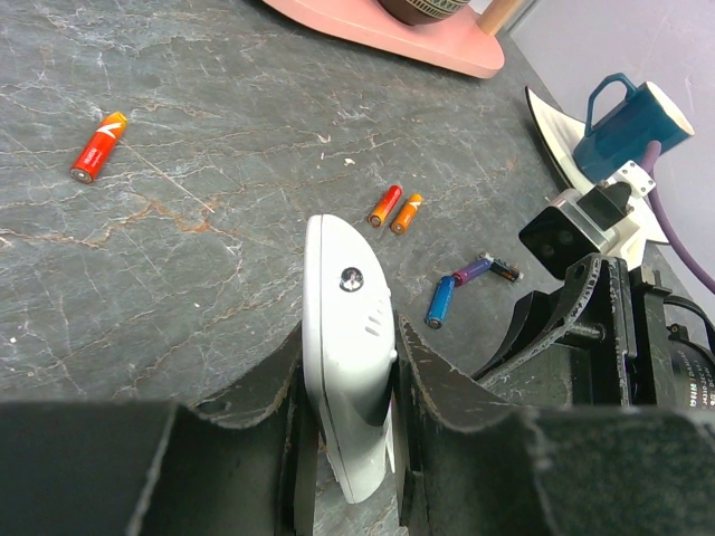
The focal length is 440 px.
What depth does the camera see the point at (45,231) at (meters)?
The depth is 0.185 meters.
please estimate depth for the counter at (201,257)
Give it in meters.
I'd say 0.219 meters.
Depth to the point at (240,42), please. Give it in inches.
Looks like 12.8 inches.
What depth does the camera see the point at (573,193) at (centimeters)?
24.8 centimeters, roughly.
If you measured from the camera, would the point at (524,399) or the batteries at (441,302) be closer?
The point at (524,399) is the nearer one.
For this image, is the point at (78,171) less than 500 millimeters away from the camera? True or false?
True
